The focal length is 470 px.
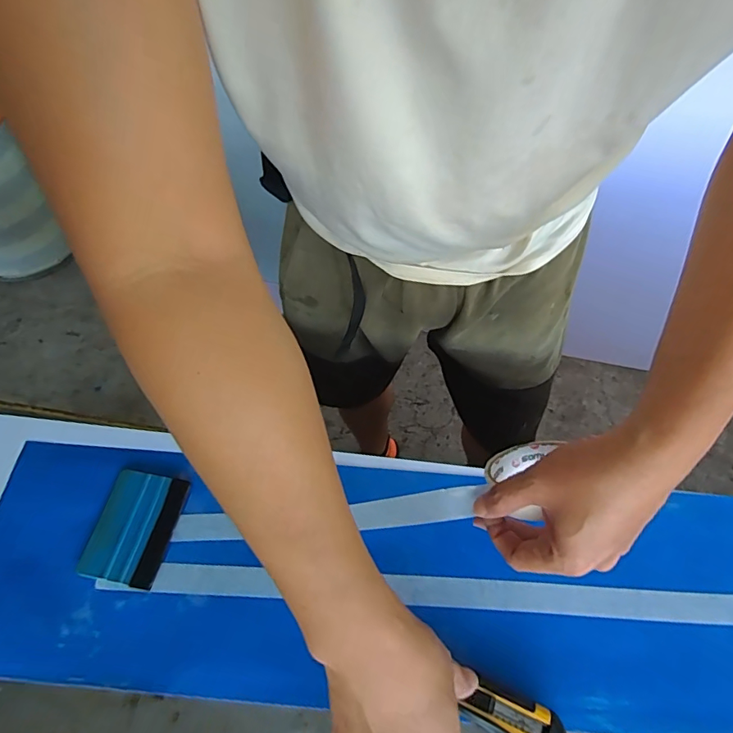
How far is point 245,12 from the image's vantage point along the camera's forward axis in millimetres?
216

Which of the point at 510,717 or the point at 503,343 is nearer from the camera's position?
the point at 510,717

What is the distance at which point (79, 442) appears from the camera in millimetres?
487

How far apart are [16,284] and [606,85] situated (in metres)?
1.792

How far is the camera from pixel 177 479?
45.3cm

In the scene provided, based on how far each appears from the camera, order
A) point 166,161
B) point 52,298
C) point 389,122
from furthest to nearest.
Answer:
point 52,298
point 389,122
point 166,161

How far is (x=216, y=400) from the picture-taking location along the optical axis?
0.233 metres

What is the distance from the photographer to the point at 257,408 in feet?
0.801

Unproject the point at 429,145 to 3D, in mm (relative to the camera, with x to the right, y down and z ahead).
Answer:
(36, -126, 267)

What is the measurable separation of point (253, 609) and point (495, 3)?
1.492ft

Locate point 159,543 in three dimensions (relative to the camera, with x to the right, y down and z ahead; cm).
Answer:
(-19.0, 16.2, 42.8)

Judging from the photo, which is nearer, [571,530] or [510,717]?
[571,530]

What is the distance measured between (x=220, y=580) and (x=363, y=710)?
20.2 cm

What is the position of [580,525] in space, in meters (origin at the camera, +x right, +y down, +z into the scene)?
(0.135, 0.100, 0.293)

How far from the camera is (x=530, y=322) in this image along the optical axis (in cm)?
55.5

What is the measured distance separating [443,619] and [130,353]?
0.339m

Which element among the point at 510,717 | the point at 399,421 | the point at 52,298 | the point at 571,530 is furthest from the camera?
the point at 52,298

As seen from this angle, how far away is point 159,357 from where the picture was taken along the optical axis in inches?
8.95

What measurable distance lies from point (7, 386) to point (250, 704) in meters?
1.378

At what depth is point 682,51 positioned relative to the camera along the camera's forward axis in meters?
0.222

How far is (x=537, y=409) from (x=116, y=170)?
24.91 inches

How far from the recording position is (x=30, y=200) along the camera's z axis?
1.352 m

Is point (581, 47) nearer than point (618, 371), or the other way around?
point (581, 47)
